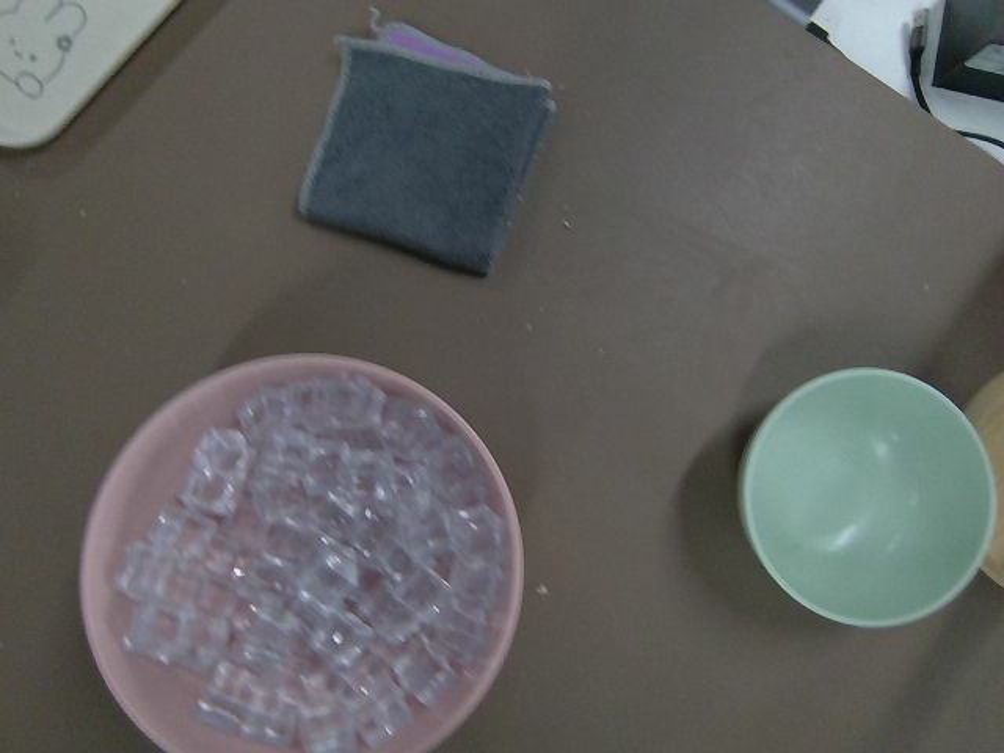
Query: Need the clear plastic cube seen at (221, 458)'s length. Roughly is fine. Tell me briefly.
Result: About 4 cm.
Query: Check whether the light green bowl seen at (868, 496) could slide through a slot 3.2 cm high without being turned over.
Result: no
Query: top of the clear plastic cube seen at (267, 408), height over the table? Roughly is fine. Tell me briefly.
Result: Its top is 7 cm up.
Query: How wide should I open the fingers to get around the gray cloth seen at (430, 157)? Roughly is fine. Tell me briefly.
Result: 12 cm or so.
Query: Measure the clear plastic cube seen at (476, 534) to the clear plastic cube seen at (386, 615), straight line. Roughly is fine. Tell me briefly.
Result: Close to 6 cm.
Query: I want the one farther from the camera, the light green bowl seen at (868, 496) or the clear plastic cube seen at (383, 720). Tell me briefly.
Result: The light green bowl, I'd say.
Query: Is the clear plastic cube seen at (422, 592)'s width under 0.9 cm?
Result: no
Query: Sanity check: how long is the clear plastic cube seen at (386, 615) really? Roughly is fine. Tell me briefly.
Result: It's 3 cm long.
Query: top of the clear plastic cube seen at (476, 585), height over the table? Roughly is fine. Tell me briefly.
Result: Its top is 8 cm up.
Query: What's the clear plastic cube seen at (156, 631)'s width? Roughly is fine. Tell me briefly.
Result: Looks like 3 cm.
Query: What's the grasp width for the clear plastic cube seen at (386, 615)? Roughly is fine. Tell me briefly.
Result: I'd say 2 cm.
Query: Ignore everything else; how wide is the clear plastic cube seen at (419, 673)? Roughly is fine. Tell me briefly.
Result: 3 cm wide.
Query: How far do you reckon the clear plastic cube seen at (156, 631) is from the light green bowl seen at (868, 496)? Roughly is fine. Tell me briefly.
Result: Estimated: 39 cm.
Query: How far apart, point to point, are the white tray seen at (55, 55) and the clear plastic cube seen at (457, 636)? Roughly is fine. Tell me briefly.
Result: approx 42 cm
